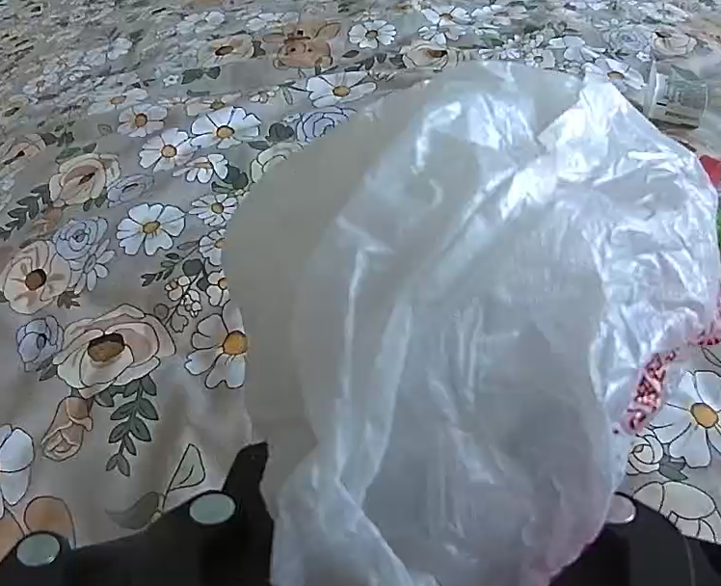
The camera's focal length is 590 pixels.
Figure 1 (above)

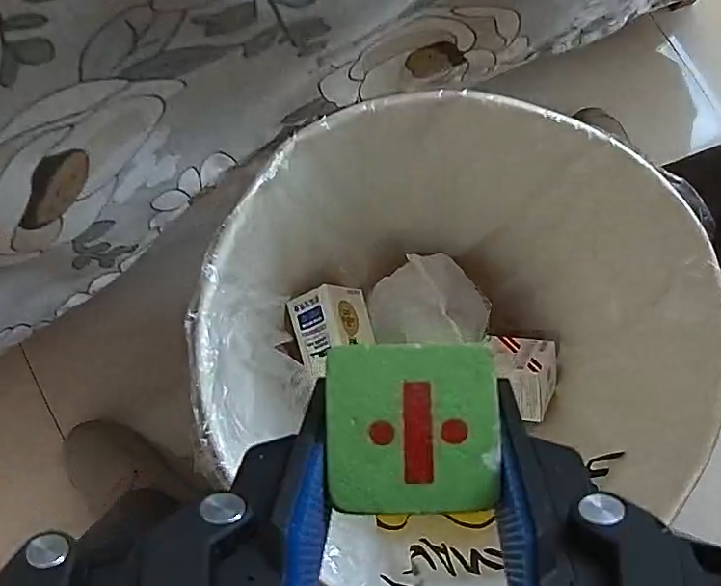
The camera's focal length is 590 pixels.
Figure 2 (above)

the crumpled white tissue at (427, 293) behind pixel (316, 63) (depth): 9.9in
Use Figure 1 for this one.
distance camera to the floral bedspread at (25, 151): 24.8in
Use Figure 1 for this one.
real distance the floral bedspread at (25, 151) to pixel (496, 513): 28.9in
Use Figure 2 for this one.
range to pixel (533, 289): 16.2in
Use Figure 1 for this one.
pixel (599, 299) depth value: 2.9in
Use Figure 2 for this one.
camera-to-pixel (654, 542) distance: 2.7in
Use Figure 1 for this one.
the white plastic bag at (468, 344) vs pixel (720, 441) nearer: The white plastic bag at (468, 344)
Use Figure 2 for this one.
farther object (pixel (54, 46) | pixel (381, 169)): Pixel (381, 169)
